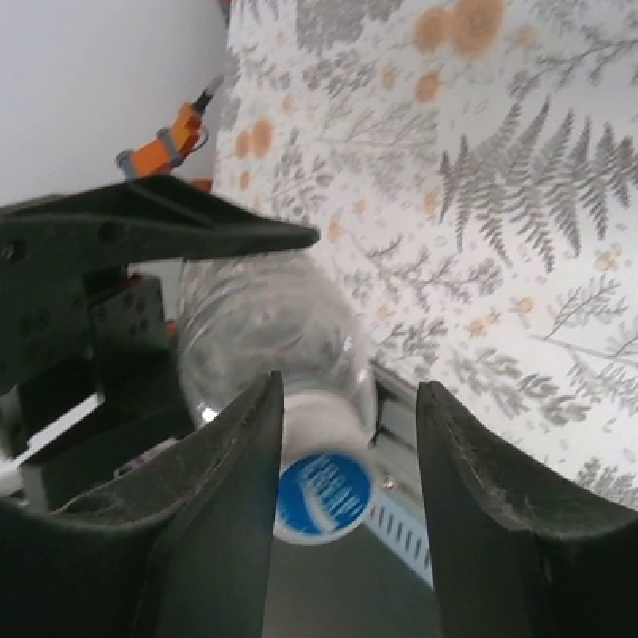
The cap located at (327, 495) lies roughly 0.026m from the fingertips.
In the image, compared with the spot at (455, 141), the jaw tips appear lower.
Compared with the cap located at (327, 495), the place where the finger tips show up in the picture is higher.
